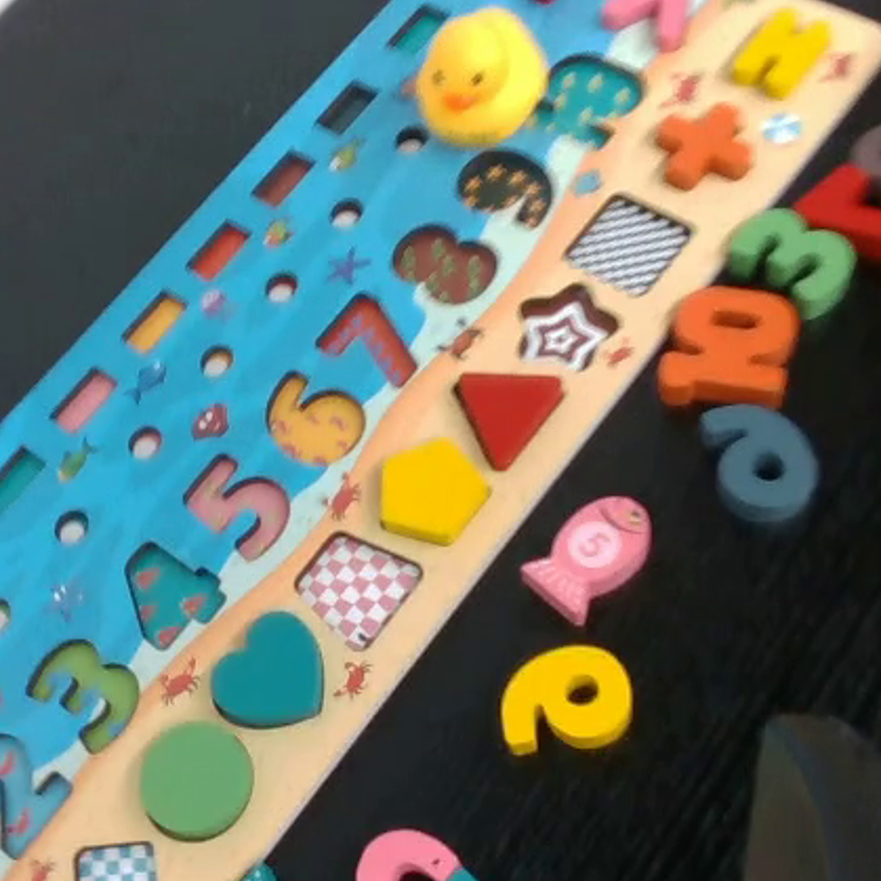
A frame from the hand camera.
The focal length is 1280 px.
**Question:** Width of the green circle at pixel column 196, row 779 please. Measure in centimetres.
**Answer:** Around 3.6 centimetres.

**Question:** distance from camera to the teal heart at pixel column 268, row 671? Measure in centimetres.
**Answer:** Around 39.9 centimetres.

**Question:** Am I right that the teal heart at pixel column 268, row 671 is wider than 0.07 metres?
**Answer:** No.

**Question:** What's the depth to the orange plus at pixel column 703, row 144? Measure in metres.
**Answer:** Around 0.457 metres.

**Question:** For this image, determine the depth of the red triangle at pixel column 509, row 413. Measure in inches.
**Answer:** Around 16.6 inches.

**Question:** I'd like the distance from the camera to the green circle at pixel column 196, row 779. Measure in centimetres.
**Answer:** Around 38.7 centimetres.

